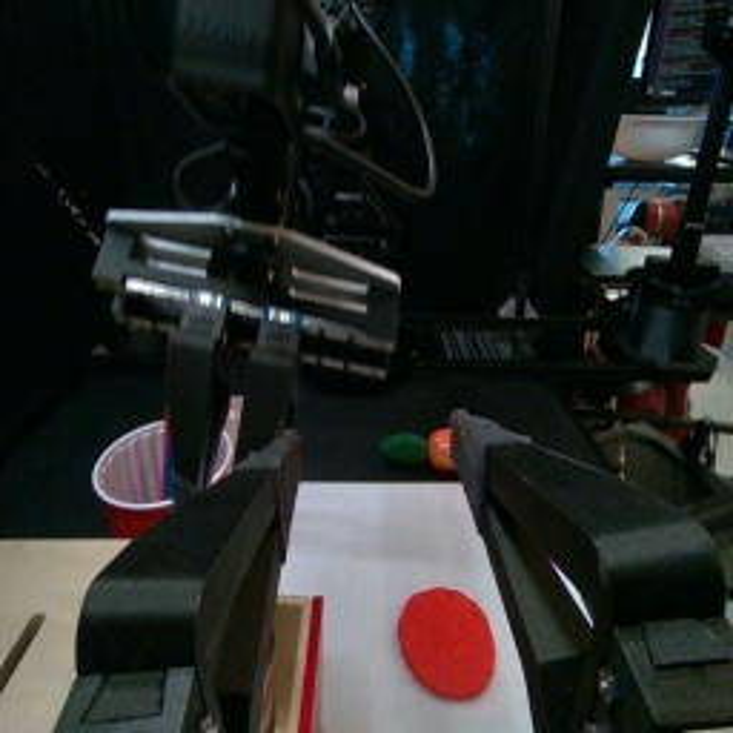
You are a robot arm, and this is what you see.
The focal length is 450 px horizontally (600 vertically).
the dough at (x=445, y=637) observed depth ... 383 millimetres
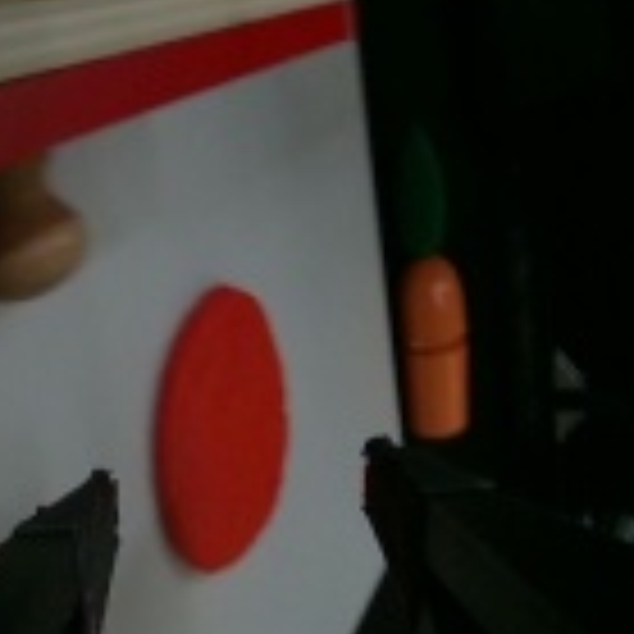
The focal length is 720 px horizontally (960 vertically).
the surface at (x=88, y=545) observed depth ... 117 millimetres
